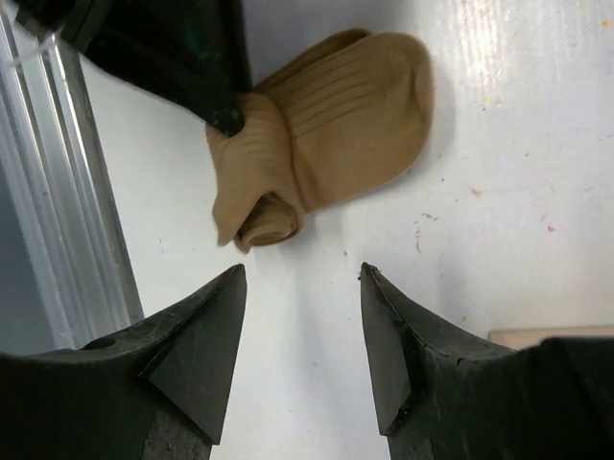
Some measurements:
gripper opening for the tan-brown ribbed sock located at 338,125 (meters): 0.085
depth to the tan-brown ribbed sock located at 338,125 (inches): 8.2
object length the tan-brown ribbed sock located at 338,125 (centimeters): 12.2
